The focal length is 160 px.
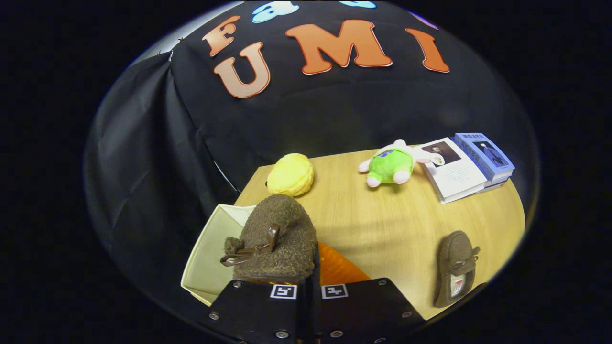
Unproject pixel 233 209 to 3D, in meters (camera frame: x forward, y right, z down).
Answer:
(0.320, -0.176, 0.081)

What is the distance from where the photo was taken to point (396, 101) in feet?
1.633

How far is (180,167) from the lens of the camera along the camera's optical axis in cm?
63.5

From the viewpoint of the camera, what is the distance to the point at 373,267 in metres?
0.271

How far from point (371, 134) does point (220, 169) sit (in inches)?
35.85

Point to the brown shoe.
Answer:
(277, 241)

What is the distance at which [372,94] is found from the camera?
1.664 ft

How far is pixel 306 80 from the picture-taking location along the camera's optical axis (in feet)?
1.696

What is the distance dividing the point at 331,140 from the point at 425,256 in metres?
0.638

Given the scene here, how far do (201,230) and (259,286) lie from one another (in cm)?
87.8

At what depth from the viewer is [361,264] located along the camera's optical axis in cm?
28.7

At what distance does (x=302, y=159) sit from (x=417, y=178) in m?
0.382

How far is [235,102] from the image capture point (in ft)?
2.031

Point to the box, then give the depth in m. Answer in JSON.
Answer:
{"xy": [210, 258], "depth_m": 0.236}

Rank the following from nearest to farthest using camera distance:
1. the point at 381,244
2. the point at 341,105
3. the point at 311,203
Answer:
the point at 381,244, the point at 311,203, the point at 341,105

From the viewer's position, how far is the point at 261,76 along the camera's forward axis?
0.515 meters

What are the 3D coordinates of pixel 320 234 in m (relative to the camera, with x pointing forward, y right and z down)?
(0.385, 0.027, 0.169)

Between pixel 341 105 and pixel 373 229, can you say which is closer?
pixel 373 229

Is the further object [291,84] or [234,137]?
[234,137]
